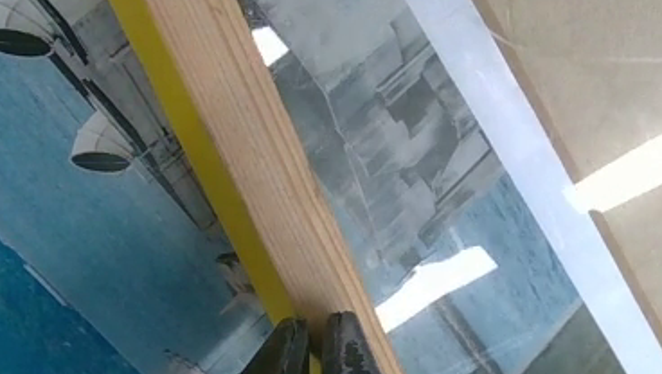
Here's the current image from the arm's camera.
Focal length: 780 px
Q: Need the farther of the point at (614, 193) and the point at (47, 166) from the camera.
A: The point at (614, 193)
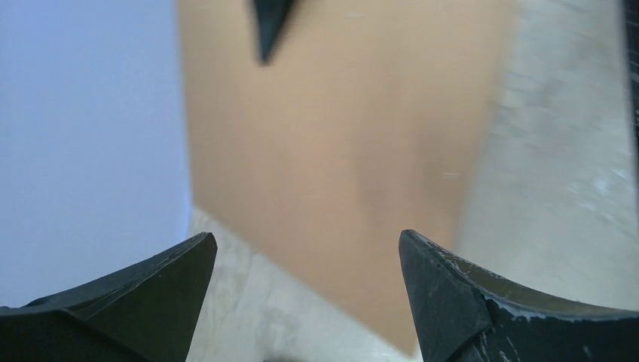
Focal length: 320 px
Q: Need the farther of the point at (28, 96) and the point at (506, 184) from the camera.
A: The point at (28, 96)
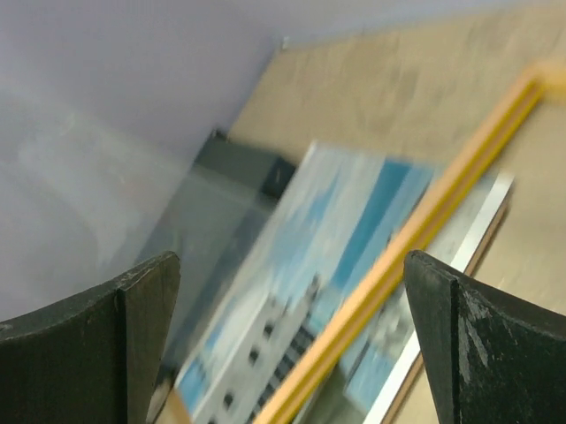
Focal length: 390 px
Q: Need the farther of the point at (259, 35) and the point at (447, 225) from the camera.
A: The point at (259, 35)
